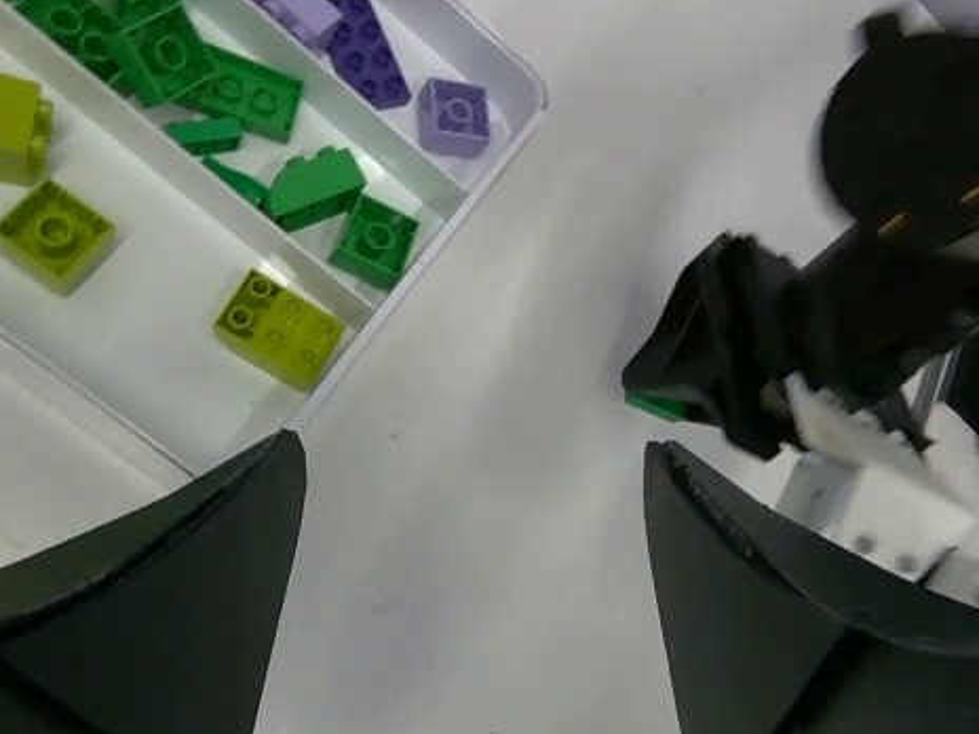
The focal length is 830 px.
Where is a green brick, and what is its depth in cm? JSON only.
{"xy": [49, 235], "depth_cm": 33.2}
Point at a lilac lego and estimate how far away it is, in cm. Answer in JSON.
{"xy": [363, 55], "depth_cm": 41.5}
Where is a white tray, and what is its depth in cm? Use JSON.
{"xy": [133, 340], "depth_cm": 34.4}
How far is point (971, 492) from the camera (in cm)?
56.0
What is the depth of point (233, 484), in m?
0.12
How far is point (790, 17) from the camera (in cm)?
61.4
